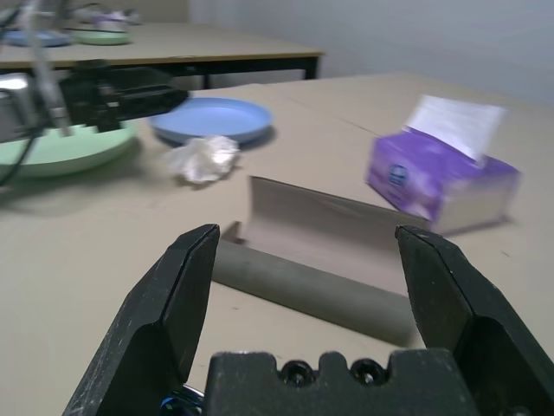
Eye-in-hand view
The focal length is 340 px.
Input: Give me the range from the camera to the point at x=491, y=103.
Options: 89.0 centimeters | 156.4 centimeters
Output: 89.0 centimeters
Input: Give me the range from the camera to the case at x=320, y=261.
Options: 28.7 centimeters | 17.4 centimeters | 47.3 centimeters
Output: 28.7 centimeters
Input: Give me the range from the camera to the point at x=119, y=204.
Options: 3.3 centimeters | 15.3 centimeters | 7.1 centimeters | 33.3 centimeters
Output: 33.3 centimeters
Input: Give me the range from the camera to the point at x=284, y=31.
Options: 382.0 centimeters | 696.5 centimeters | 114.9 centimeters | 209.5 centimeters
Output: 209.5 centimeters
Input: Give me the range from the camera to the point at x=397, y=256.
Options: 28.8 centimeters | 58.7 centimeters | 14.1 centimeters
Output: 28.8 centimeters
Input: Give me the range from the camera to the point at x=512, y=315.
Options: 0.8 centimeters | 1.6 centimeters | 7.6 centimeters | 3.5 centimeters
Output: 7.6 centimeters
